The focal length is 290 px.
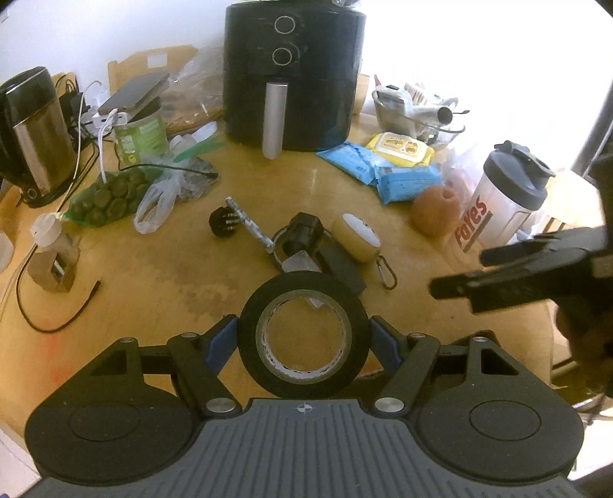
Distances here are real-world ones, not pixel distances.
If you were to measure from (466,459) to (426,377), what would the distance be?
0.119 ft

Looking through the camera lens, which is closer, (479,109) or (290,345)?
(290,345)

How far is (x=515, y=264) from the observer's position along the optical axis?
0.150 meters

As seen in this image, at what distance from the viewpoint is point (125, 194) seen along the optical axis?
362mm

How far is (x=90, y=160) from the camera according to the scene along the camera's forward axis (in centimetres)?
46.8

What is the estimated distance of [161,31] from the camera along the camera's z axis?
1.941 feet

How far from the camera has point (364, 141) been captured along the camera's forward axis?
1.892ft

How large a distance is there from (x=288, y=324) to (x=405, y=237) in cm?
22.1

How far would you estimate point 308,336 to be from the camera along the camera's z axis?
29.8cm

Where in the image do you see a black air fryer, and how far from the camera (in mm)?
[293, 73], 387 mm

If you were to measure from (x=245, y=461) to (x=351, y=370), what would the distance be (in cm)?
10.3

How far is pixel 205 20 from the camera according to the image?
22.80 inches

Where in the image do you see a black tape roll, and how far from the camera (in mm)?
[305, 337], 297 mm

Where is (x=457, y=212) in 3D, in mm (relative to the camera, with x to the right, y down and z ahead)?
(225, -63, 371)

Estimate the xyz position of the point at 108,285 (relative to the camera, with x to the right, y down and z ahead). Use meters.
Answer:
(-0.251, 0.038, 0.303)

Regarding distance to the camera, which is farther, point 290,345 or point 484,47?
point 484,47

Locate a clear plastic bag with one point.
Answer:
[157,199]

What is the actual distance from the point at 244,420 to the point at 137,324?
0.944 feet

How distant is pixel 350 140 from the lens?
57.3cm

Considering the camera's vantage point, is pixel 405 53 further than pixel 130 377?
Yes
